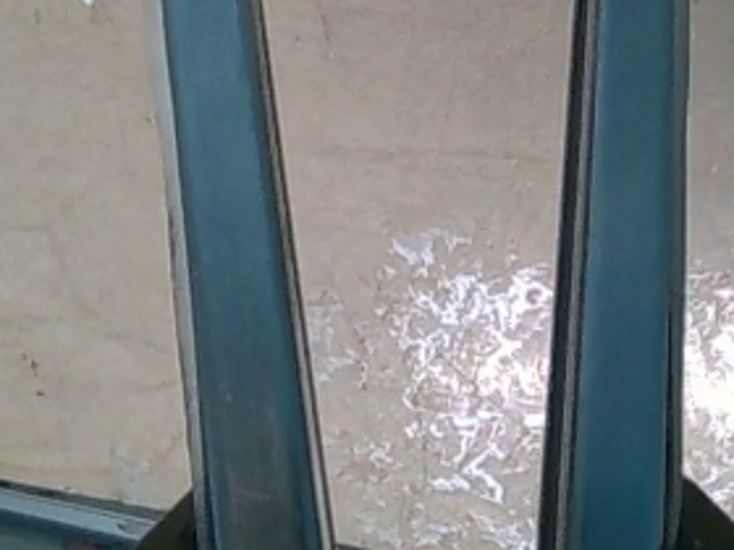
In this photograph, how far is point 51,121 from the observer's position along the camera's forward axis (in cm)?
28.2

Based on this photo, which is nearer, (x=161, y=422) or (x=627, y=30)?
(x=627, y=30)

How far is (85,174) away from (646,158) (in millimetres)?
222

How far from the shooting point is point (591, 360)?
7.9 cm

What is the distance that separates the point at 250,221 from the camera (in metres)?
0.081

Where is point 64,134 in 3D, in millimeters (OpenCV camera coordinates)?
(-82, -38, 280)

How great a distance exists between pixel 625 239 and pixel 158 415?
223 millimetres

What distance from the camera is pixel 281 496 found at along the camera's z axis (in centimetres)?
7.8

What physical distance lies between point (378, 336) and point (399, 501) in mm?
40

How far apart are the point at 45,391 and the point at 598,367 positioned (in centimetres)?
26.2

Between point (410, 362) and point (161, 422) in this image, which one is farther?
point (161, 422)

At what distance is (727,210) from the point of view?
181 millimetres

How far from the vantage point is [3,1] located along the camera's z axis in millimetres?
281

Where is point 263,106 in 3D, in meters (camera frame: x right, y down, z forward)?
(-0.008, -0.014, 0.083)

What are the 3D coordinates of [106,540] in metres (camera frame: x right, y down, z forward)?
(-0.078, 0.079, 0.322)

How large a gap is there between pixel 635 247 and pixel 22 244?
25.3 centimetres

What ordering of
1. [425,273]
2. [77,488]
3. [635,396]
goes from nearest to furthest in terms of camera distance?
1. [635,396]
2. [425,273]
3. [77,488]

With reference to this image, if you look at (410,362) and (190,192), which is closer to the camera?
(190,192)

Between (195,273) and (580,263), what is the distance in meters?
0.030

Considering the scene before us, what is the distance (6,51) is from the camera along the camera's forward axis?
0.286 meters

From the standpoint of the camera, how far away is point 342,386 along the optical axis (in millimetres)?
245

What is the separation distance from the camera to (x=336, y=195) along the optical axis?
231 mm

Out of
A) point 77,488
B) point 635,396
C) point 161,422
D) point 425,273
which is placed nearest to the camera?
point 635,396
